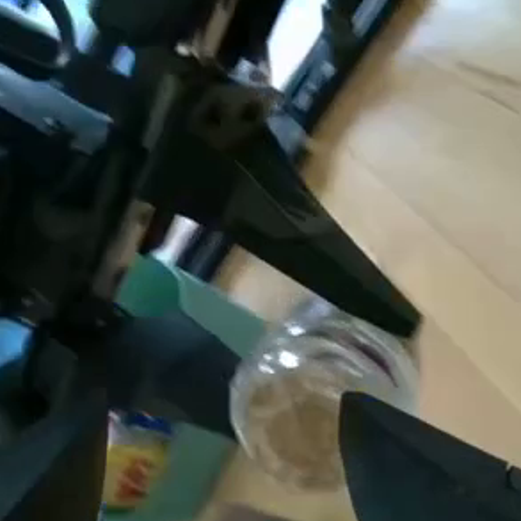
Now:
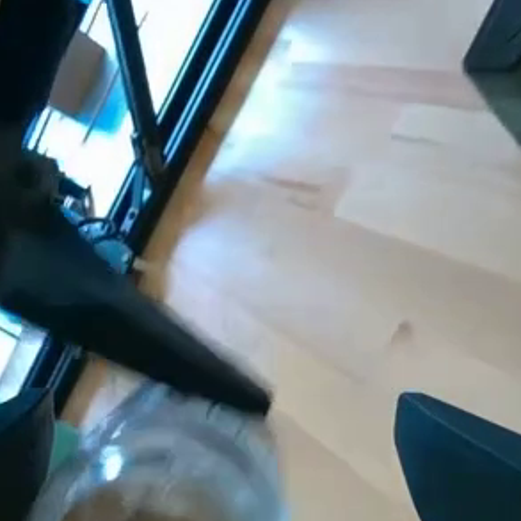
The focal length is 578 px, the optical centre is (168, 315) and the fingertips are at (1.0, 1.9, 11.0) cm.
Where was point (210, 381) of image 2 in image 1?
[377, 306]
